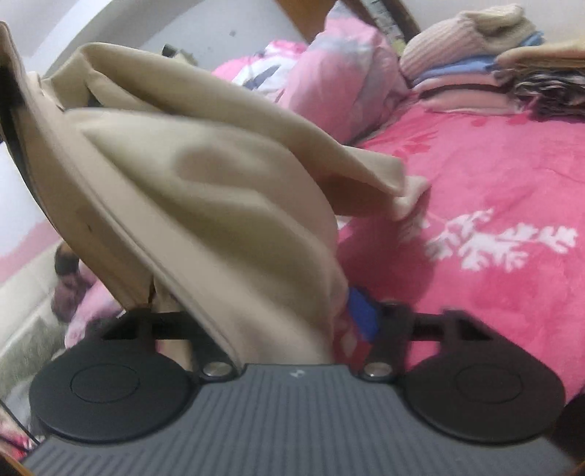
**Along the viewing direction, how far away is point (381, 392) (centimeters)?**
5 centimeters

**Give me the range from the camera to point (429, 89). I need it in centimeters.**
47 centimeters

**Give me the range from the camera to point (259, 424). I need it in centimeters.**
4 centimeters

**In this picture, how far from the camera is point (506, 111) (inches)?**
12 inches

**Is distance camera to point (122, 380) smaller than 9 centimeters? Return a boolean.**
true

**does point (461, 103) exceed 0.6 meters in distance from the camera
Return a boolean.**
false

